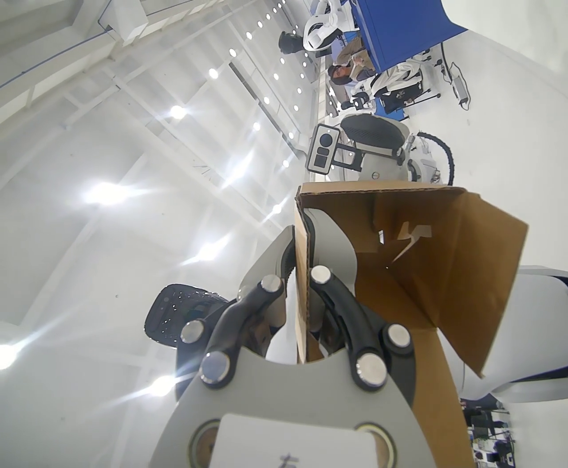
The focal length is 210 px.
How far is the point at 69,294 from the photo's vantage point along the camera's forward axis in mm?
2975

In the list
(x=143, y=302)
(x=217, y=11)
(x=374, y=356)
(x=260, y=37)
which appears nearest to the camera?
(x=374, y=356)

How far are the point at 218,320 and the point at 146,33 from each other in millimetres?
5941

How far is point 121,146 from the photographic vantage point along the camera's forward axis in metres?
3.590

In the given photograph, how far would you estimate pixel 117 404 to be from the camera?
10.275ft

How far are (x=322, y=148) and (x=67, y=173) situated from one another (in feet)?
15.114

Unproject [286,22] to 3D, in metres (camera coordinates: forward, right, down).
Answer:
(6.822, -0.190, -6.824)

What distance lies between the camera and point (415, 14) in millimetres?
827

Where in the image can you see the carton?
(425,275)

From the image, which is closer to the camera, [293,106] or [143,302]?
[143,302]

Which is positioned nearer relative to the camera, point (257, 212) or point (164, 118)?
point (164, 118)

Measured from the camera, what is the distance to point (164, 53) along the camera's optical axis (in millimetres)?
4119

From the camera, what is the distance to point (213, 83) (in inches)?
190.34

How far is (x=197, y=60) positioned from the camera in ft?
15.173

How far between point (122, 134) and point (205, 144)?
1.518 metres

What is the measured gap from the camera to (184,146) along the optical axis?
4.278m

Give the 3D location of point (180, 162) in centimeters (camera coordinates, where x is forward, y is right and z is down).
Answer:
(419.6, -224.2, -128.1)

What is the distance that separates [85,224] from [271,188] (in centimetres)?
379.8
